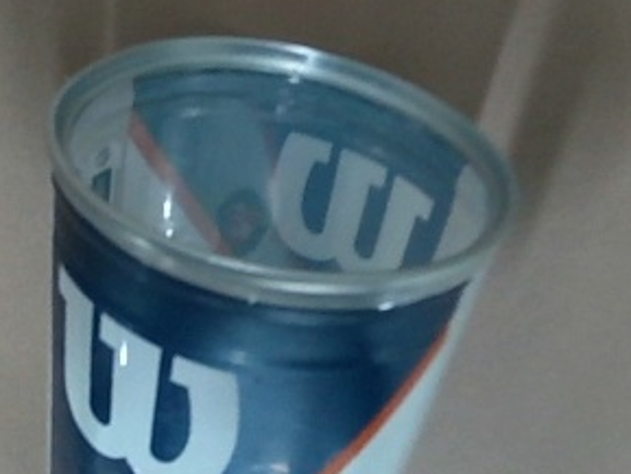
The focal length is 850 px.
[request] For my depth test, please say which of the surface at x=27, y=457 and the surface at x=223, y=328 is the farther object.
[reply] The surface at x=27, y=457.
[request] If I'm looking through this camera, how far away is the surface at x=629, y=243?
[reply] About 194 millimeters.
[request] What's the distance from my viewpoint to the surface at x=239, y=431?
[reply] About 129 millimeters.
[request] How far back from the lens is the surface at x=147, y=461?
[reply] About 136 millimeters.
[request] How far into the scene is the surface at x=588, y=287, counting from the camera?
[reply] About 202 millimeters.
